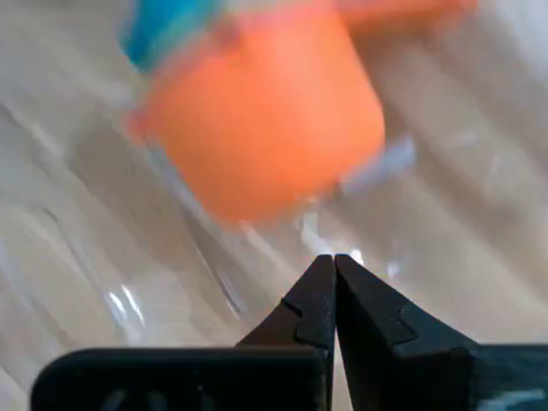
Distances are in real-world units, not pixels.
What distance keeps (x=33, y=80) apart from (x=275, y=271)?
6.96 inches

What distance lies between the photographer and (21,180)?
23.1cm

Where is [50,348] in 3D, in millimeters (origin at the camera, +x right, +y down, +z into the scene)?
(-140, 90, 241)

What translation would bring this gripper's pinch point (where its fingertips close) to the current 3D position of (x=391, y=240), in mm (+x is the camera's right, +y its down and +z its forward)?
(43, -1, 82)

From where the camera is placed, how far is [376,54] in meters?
0.181

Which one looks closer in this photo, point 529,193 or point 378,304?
point 378,304

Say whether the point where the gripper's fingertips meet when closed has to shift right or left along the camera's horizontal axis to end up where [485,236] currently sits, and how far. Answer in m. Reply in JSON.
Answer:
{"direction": "right", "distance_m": 0.089}

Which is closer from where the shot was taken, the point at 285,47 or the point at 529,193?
the point at 285,47

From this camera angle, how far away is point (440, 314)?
0.620 feet

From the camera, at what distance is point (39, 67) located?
220mm

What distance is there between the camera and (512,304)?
18.0cm

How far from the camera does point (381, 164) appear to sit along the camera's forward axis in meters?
0.186

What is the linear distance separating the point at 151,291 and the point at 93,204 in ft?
0.200

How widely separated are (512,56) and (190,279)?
0.203m

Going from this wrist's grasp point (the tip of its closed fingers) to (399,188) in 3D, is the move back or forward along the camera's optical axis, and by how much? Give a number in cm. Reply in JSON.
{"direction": "forward", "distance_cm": 7.8}

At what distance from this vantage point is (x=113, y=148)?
8.53 inches

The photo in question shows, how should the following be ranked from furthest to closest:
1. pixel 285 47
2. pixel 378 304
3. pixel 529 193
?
1. pixel 529 193
2. pixel 285 47
3. pixel 378 304

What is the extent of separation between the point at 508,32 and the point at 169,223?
199 mm

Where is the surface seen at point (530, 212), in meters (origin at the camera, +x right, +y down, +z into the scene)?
(0.127, 0.004, 0.174)

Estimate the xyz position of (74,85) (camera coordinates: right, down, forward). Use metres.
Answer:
(-0.112, -0.068, 0.217)

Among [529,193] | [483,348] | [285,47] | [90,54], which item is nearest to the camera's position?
[483,348]

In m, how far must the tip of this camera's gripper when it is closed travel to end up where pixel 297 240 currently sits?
0.092

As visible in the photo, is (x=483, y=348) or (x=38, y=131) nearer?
(x=483, y=348)

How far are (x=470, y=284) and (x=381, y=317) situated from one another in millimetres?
146

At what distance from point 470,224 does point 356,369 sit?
0.134 m

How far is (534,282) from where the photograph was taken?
0.177 meters

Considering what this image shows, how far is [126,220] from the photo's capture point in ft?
0.722
